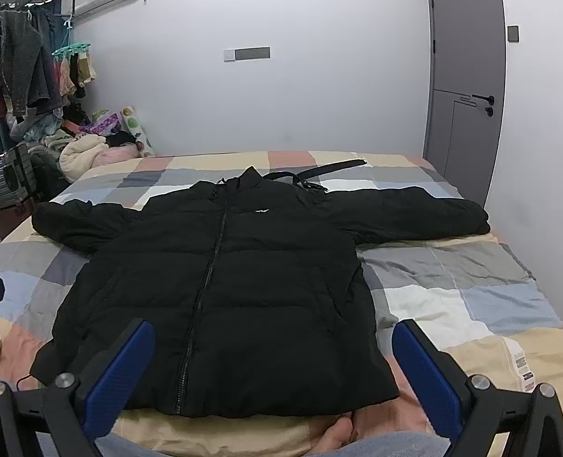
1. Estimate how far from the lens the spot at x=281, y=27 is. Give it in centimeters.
Approximately 165.2 cm.
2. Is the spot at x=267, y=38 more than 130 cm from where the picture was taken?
Yes.
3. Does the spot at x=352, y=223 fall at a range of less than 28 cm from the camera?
No.
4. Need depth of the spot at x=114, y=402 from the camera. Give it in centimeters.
Approximately 7.0 cm.
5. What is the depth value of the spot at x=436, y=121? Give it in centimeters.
Approximately 173.8 cm.
